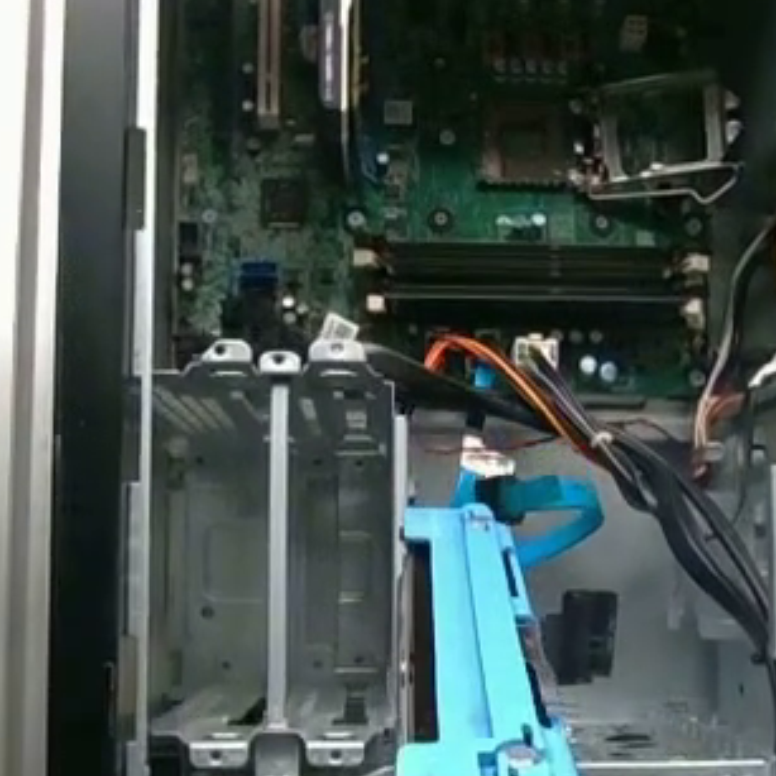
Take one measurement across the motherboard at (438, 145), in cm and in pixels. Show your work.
Actual size ≈ 24.5 cm
Endpoints: (180, 145), (724, 145)
Size in the image = 724 - 180 = 544 px
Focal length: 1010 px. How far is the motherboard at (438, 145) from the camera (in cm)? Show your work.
Depth = focal length × actual size / size in the image = 1010 × 24.5 / 544 = 45.5 cm
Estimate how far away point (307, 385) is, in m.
0.34
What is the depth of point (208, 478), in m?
0.46
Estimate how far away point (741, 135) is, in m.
0.44
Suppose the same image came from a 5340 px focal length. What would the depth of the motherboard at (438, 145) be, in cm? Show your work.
Depth = focal length × actual size / size in the image = 5340 × 24.5 / 544 = 240.5 cm
